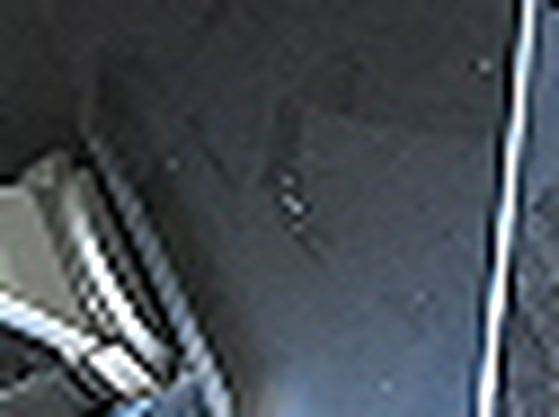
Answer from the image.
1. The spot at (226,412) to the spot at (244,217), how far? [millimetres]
102 millimetres
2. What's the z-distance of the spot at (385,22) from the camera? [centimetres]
41.6 centimetres
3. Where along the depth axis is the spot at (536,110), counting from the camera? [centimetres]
41.8 centimetres
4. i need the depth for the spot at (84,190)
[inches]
13.8 inches
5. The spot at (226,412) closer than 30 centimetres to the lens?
No
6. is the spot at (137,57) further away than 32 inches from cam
No
